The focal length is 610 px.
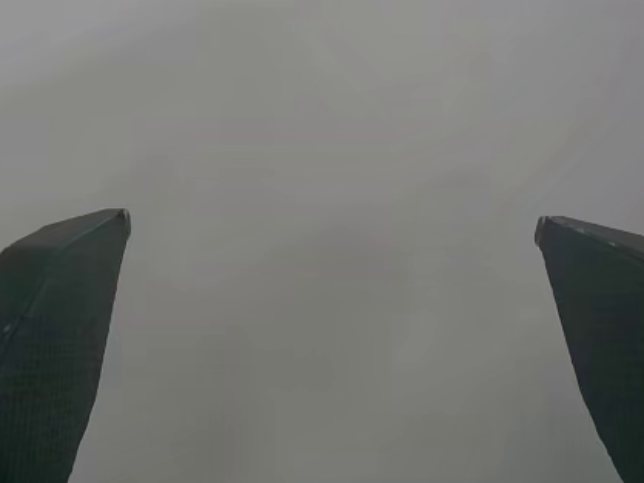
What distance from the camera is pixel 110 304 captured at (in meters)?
0.09

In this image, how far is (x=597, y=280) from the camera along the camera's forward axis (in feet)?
0.28

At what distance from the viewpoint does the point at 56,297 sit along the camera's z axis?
0.227 feet

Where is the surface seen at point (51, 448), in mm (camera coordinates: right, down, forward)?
(-31, 24, 69)

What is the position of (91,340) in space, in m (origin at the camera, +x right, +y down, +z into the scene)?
(-0.031, 0.013, 0.082)

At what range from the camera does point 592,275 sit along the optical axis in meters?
0.09

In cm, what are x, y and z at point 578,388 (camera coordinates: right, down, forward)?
(3.5, 2.0, 8.7)

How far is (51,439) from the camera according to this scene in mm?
69

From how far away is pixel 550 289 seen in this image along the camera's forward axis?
0.10 metres

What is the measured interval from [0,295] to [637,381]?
0.07 m

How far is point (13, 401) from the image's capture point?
62 millimetres

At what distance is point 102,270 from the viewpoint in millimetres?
86

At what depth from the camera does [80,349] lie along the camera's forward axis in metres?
0.08
